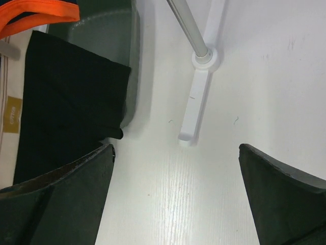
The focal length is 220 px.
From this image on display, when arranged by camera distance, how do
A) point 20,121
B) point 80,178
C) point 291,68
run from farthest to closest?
point 291,68
point 20,121
point 80,178

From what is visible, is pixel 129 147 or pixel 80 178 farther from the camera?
pixel 129 147

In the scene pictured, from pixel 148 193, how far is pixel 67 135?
19.6cm

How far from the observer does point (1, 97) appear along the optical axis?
0.346 m

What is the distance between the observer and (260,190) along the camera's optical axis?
0.356ft

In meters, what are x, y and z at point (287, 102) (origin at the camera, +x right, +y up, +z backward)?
(0.231, 0.036, -0.391)

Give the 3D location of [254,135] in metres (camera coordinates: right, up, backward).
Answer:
(0.173, -0.024, -0.402)

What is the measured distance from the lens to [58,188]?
84 mm

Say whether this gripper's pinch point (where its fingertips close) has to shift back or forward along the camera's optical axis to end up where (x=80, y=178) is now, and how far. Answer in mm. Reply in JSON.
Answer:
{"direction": "back", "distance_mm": 47}

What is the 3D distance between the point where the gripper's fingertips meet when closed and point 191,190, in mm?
303

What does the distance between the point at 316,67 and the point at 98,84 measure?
1.332ft

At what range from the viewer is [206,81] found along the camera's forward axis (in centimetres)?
44.4

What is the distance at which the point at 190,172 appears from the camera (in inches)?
17.06

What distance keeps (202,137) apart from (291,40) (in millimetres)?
257

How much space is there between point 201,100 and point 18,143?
325 millimetres

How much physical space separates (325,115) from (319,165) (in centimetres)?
8.8

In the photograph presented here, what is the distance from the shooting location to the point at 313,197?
2.55 inches

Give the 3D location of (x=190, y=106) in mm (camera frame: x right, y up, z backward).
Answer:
(56, 31, -440)

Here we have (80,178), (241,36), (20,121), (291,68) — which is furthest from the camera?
(241,36)

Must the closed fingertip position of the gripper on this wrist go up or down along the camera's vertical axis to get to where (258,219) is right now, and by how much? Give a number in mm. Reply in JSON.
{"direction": "down", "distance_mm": 33}

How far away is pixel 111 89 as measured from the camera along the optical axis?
1.432ft

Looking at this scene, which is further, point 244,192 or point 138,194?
point 138,194

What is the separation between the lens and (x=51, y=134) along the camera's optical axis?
410mm

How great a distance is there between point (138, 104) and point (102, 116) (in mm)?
101

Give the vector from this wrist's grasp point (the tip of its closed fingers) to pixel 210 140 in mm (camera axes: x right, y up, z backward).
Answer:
(86, -17, -282)

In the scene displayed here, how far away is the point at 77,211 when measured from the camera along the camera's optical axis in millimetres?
99

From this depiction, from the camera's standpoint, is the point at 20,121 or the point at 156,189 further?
the point at 156,189
